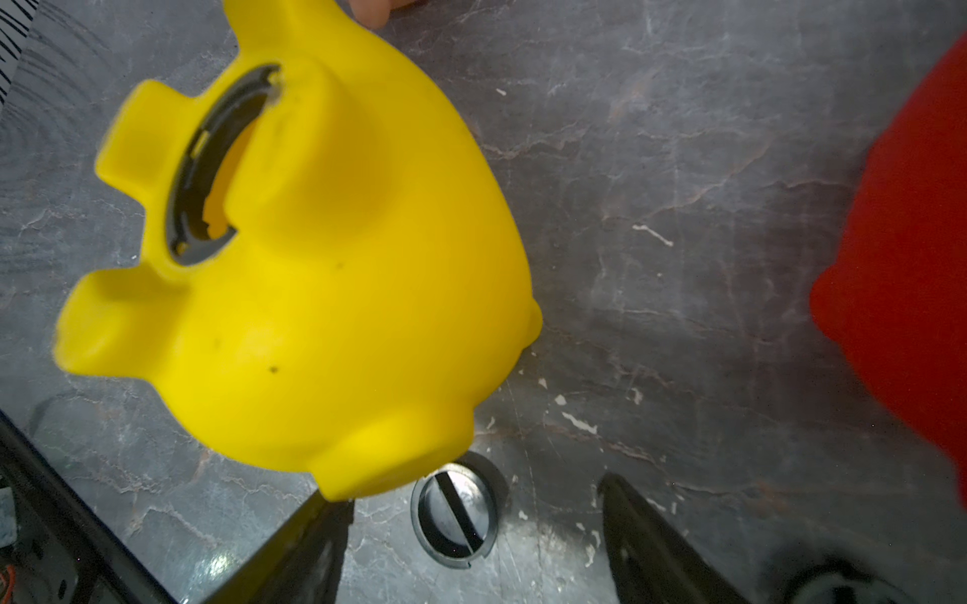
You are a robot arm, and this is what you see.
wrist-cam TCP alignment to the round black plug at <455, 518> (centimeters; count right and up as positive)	(-1, -5)
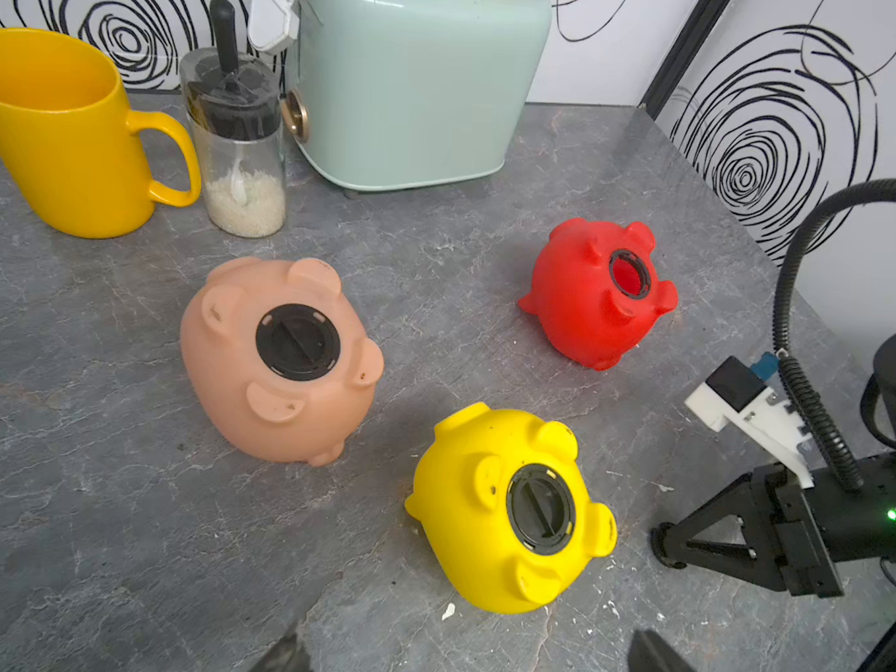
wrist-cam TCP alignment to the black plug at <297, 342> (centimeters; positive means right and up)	(-9, 0)
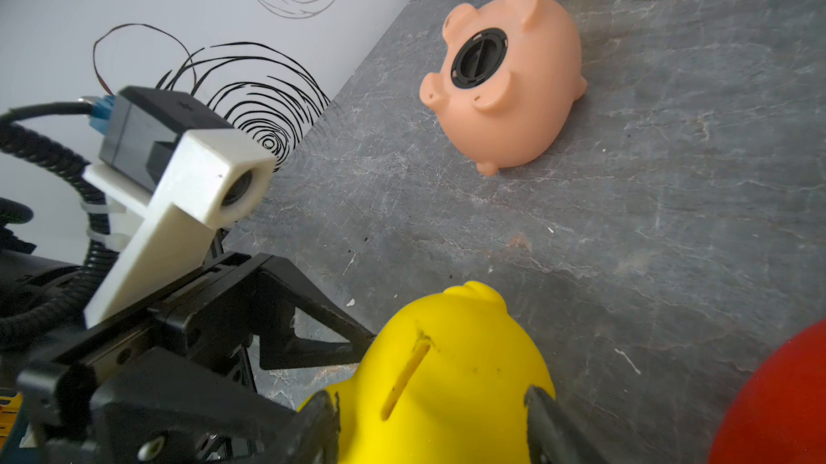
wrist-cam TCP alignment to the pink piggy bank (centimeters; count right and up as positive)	(5, 8)
